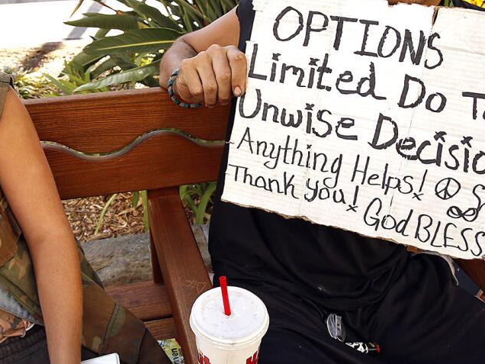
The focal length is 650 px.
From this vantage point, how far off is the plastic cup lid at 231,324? 27.3in
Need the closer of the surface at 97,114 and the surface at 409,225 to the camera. the surface at 409,225
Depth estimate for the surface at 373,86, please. 33.4in
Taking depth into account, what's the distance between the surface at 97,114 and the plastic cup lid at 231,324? 18.1in
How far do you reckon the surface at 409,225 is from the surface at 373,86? 7.5in
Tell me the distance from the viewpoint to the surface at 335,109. 34.0in
